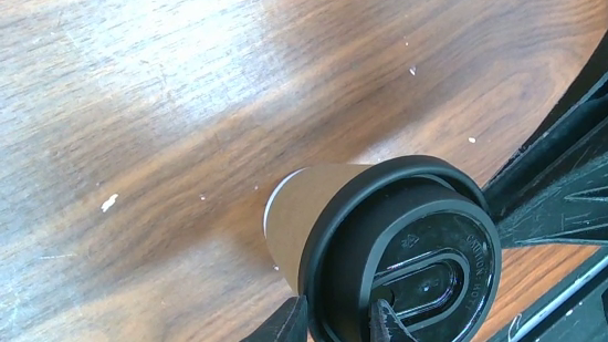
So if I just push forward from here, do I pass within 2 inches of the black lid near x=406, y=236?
yes
